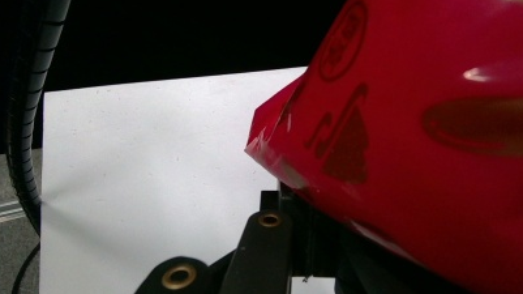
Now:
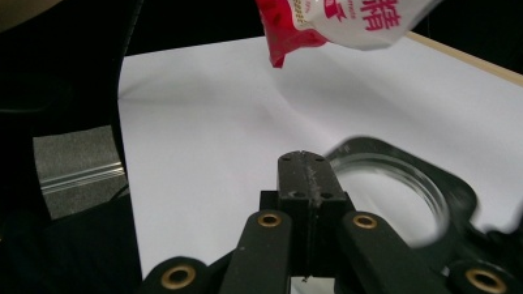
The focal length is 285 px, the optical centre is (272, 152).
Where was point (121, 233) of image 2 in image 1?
out of view
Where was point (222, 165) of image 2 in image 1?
out of view
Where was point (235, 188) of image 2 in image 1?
out of view
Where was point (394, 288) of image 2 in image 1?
on the gripper
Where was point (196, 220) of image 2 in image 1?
out of view
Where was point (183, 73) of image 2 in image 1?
[152, 128]
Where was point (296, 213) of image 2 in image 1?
on the gripper
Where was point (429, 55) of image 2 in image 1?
hidden
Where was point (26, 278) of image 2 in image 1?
out of view
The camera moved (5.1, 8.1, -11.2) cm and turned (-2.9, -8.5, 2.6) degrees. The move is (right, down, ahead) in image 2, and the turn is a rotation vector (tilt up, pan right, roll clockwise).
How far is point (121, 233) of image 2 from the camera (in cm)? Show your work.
Match in image 1: out of view, so can't triangulate
Depth ≈ 32.5 cm
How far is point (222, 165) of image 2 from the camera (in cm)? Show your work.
Match in image 1: out of view, so can't triangulate
Depth ≈ 26.9 cm
